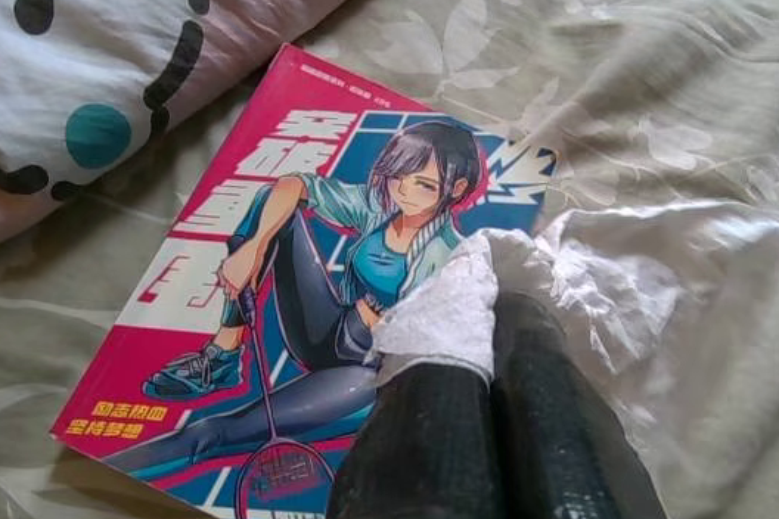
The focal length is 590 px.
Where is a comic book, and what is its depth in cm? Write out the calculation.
Position in the image: (226, 392)
Edges: (183, 500), (424, 107)
Size in pixels = sqrt((424 - 183)**2 + (500 - 107)**2) = 461 px
Physical size ~ 18.0 cm
Depth = focal length * physical size / size in pixels = 590 * 18.0 / 461 = 23.0 cm
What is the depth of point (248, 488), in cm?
20.5
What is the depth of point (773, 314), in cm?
24.9
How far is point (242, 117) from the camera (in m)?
0.241
